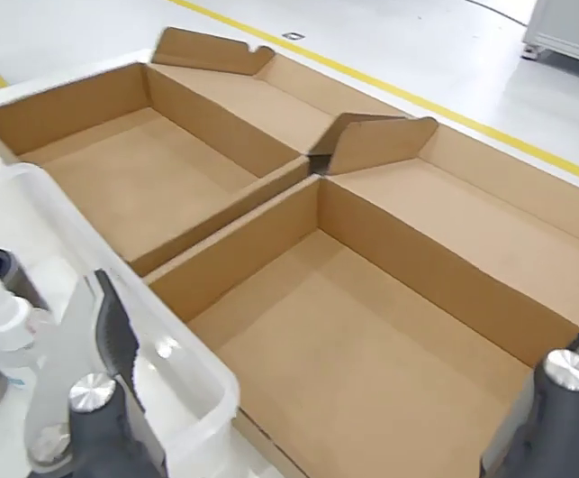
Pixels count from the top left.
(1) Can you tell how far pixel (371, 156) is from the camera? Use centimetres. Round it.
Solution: 48 centimetres.
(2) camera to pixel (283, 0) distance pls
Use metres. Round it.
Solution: 2.83 metres.
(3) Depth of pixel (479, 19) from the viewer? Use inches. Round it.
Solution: 109 inches.
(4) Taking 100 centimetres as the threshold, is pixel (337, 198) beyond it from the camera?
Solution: No.
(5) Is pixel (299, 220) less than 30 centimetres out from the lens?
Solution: No.
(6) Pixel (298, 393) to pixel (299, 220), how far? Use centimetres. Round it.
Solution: 17 centimetres.
